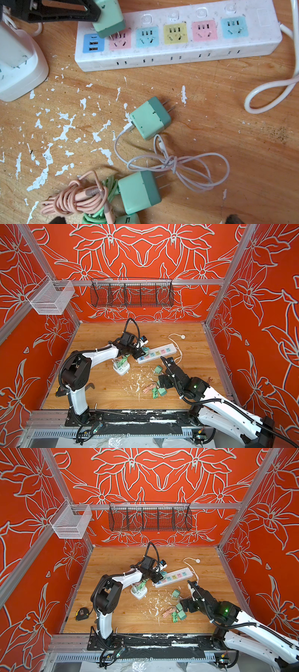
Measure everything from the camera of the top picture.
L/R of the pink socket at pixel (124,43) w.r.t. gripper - Left
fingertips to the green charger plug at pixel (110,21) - Left: 4.3 centimetres / up: 10.7 centimetres / forward: 19.7 centimetres
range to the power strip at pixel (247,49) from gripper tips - 26.1 centimetres
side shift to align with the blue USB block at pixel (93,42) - Left: 7.8 centimetres
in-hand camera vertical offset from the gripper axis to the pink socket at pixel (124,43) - Up: 8.1 centimetres
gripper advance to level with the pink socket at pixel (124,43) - 22.2 centimetres
